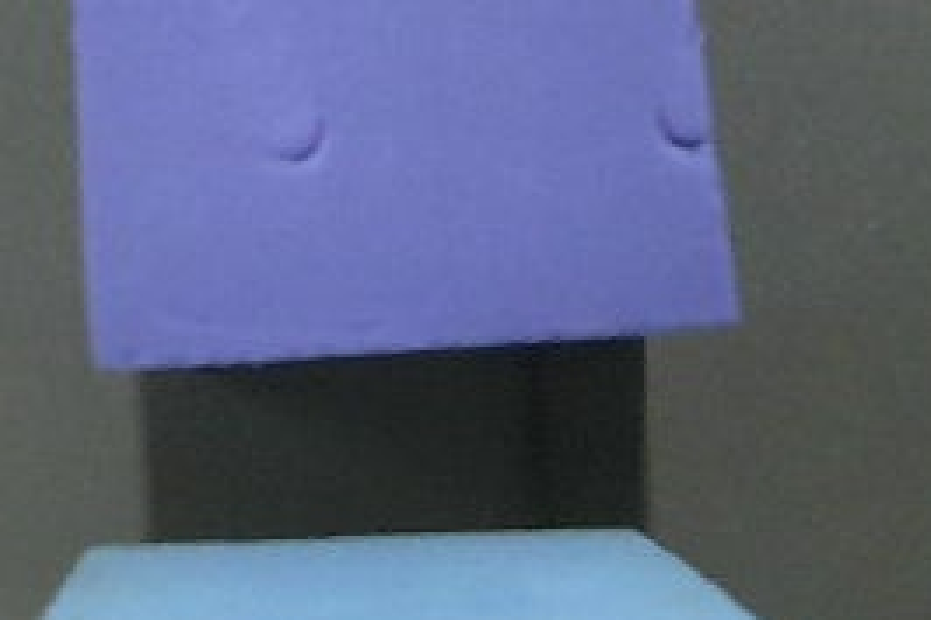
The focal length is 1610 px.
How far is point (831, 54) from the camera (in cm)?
21.4
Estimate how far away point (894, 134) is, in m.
0.212
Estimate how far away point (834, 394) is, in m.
0.208
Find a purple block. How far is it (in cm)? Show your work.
Pixel: (386, 43)
Edges: (79, 83), (699, 27)
Size in the image = √((699 - 79)² + (83 - 27)²) = 623 px
Actual size ≈ 6.0 cm
Depth = focal length · actual size / size in the image = 1610 · 6.0 / 623 = 15.5 cm
